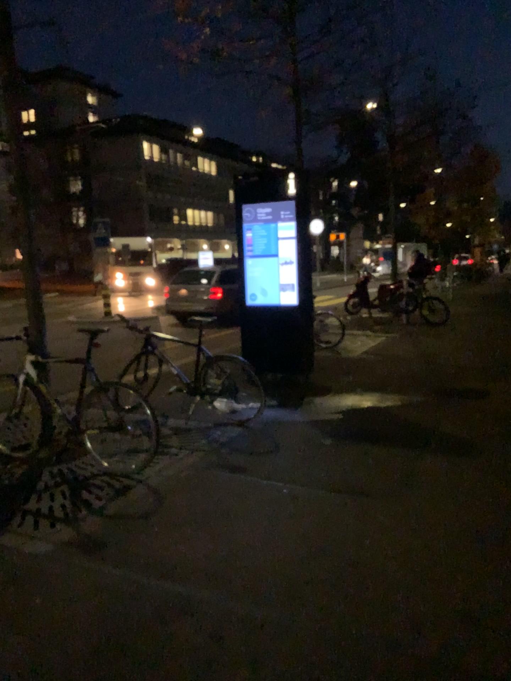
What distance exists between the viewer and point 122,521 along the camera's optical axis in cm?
328

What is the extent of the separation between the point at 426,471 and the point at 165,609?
87.4 inches

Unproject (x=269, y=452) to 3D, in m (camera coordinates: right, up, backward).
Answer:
(0.11, -0.92, -4.41)

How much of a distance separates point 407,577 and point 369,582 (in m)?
0.19

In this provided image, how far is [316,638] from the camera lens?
226 centimetres

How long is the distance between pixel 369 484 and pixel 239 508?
92 centimetres

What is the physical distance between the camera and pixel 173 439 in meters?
4.80

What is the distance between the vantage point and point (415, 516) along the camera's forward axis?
130 inches

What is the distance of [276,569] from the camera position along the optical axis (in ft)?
9.04

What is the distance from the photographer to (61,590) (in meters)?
2.59

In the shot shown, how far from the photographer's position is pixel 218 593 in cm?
257

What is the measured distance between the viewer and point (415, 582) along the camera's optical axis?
2.63 meters

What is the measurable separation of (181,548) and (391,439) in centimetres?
229

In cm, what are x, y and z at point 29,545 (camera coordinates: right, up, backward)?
(-119, -112, -301)

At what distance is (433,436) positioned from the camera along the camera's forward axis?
473 cm

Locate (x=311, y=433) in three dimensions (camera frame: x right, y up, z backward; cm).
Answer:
(48, -85, -485)
